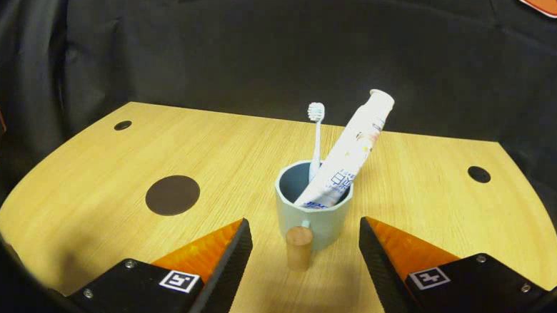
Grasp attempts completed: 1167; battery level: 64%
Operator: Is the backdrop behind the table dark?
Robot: Yes, the backdrop behind the table is dark.
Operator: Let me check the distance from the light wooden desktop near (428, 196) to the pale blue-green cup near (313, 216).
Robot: about 223 millimeters
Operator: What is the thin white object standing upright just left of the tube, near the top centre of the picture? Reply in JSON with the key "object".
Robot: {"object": "toothbrush"}
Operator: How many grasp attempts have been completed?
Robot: 1167 grasp attempts
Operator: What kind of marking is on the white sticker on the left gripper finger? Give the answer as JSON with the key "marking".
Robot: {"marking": "black-and-white square pattern, like a fiducial tag"}
